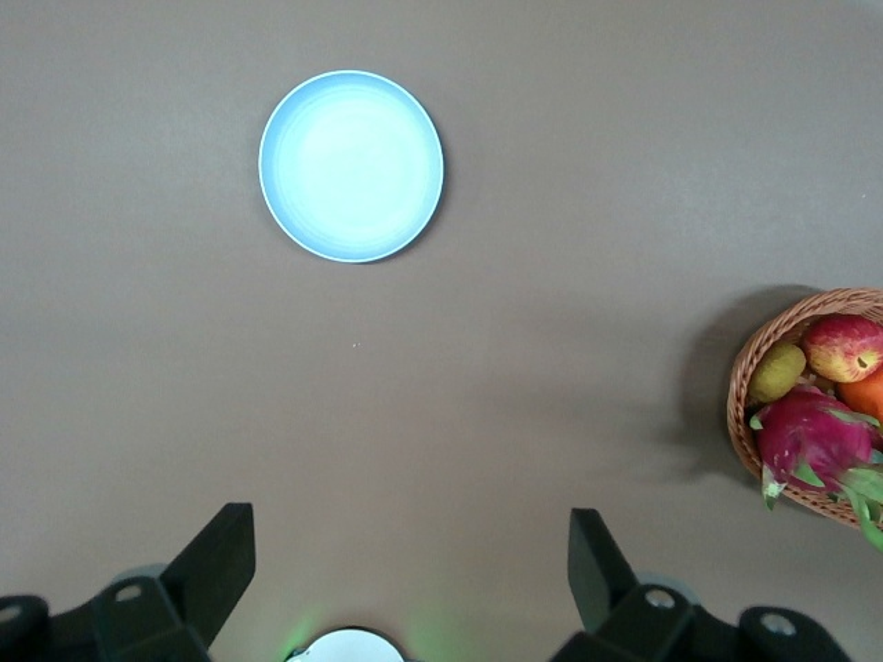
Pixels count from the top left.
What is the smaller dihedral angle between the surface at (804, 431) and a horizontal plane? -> 67°
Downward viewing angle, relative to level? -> 79°
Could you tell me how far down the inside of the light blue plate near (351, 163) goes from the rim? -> 1.4 centimetres
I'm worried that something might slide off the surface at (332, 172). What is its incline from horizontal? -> 2°
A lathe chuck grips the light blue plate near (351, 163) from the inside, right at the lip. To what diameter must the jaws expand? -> 18.4 centimetres
